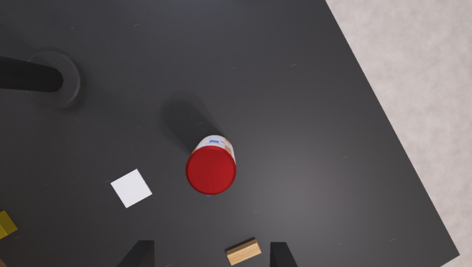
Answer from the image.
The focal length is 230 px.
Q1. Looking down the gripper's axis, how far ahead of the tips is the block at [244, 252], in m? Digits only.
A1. 0.299

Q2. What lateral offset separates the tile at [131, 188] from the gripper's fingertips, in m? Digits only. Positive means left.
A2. +0.174

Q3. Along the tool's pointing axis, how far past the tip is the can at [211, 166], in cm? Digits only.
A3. 18.4

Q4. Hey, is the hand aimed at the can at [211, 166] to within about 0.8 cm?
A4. no

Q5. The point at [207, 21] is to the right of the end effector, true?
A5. no

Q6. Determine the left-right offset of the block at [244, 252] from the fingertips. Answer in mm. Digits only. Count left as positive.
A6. -27

